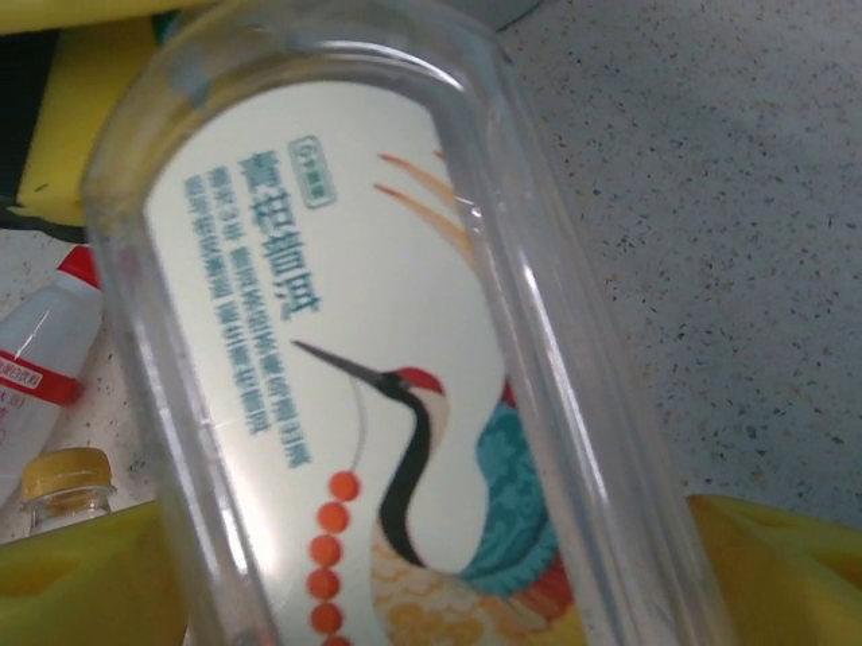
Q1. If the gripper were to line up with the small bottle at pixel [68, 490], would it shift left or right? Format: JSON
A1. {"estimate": "left"}

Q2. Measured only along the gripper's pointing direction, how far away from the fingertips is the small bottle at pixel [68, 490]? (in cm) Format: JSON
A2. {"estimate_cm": 8.8}

